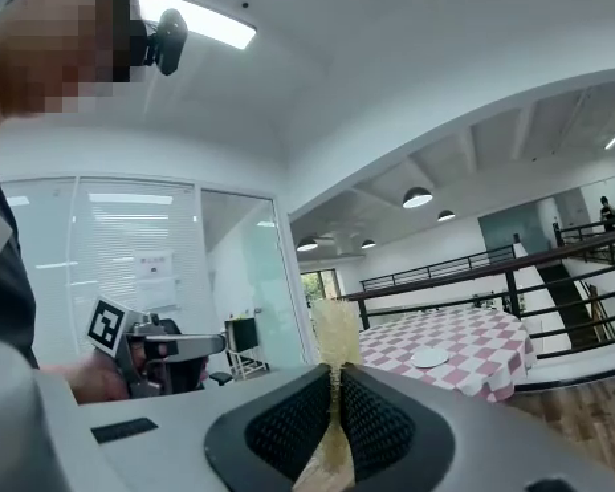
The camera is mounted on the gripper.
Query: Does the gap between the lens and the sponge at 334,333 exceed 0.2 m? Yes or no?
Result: No.
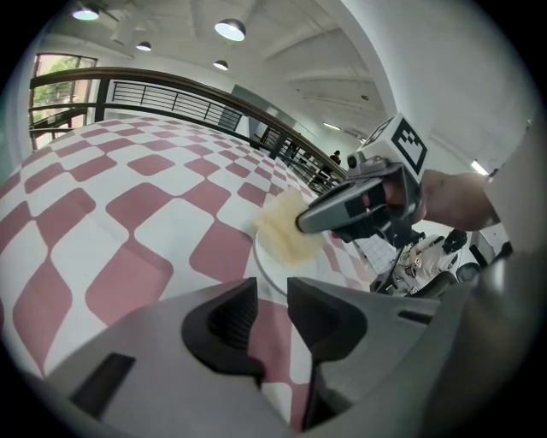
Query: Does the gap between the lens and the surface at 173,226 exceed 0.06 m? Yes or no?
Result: Yes.
